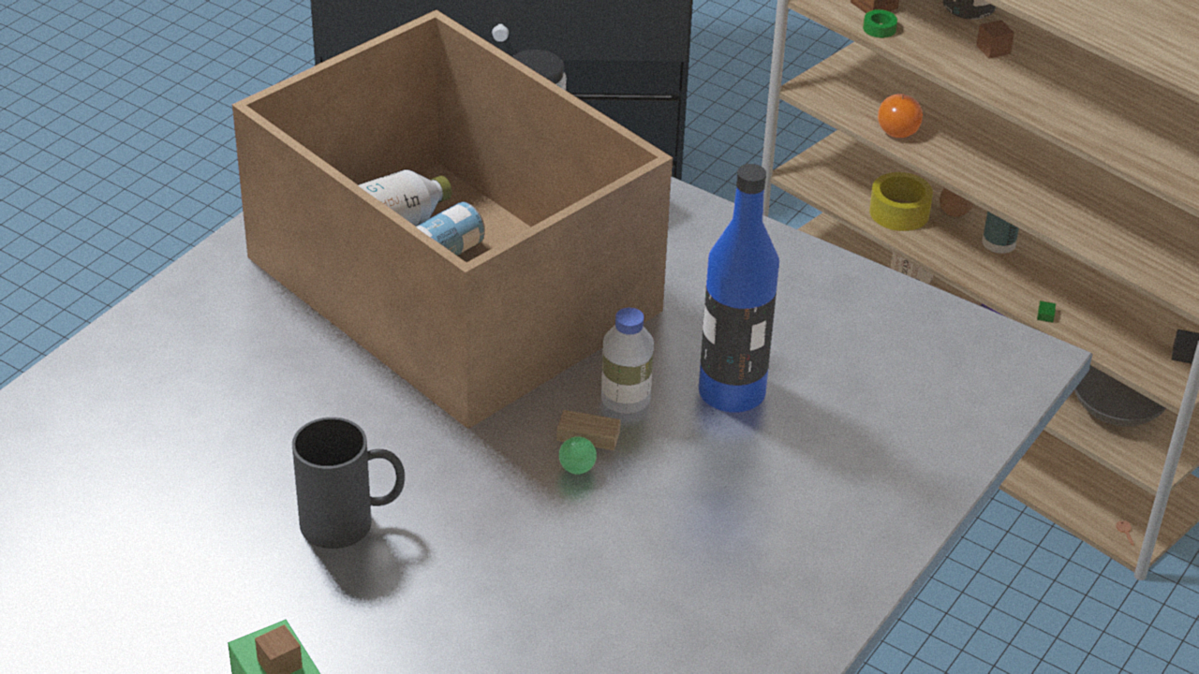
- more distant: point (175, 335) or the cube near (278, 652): point (175, 335)
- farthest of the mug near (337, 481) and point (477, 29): point (477, 29)
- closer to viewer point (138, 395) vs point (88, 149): point (138, 395)
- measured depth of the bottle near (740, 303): 2.28 meters
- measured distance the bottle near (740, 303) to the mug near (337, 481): 0.47 meters
